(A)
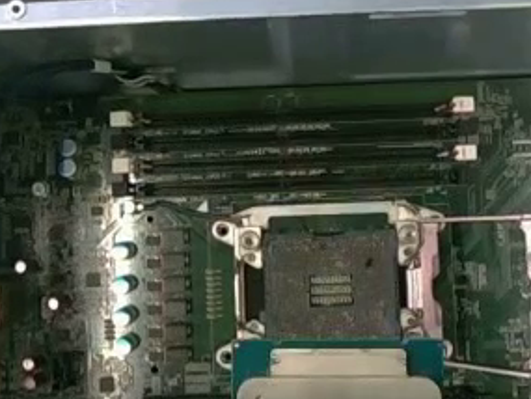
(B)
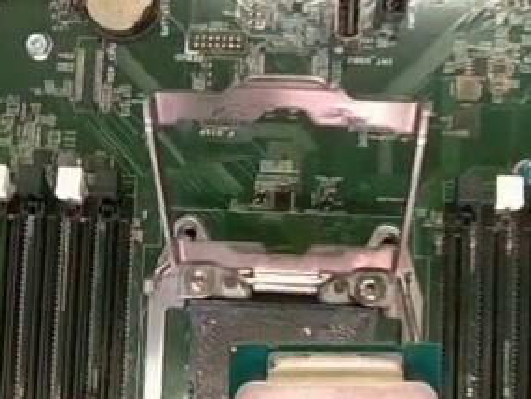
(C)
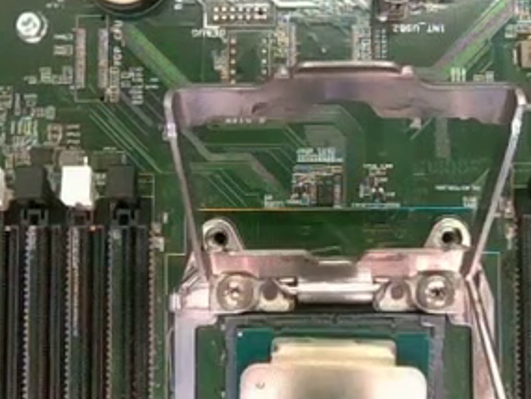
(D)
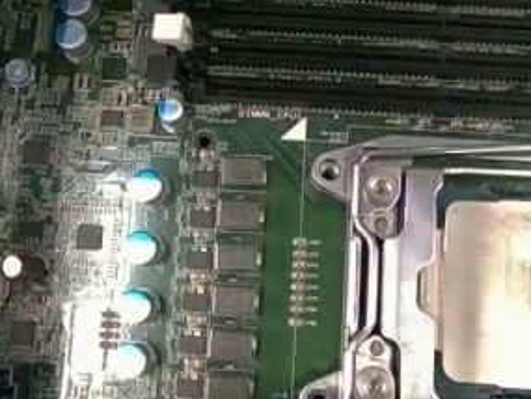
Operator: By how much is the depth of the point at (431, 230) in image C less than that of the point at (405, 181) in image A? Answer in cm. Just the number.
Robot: 15.0
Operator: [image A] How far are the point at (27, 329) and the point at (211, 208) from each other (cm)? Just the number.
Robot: 9.8
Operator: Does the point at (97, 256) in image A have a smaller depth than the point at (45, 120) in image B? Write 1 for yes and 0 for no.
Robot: 0
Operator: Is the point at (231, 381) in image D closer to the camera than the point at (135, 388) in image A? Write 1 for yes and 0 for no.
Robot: 1
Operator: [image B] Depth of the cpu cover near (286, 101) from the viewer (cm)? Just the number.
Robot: 20.7
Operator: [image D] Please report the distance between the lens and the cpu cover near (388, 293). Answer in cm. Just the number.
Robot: 17.6
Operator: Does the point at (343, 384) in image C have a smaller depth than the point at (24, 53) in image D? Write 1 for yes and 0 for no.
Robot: 1
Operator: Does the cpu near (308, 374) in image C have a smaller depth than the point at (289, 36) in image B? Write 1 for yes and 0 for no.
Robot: 1
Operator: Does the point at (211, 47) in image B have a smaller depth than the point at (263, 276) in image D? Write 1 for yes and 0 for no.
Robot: 0
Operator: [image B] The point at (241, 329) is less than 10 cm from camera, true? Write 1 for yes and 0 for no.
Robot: 0
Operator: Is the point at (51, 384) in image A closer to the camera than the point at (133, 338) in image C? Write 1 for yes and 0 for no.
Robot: 0
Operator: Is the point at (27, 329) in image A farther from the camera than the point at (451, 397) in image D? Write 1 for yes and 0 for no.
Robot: 1
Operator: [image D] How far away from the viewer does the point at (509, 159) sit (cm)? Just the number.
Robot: 18.4
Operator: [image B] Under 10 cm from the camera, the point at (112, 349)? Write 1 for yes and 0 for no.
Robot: 0
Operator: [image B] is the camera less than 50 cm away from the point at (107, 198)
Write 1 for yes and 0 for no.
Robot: 1
